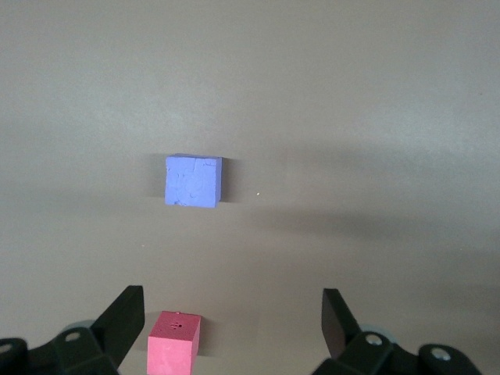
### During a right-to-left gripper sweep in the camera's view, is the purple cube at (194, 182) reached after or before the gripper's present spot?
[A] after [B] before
[A] after

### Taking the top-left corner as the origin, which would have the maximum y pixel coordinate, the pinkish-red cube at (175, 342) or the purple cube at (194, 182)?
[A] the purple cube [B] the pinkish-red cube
[B] the pinkish-red cube

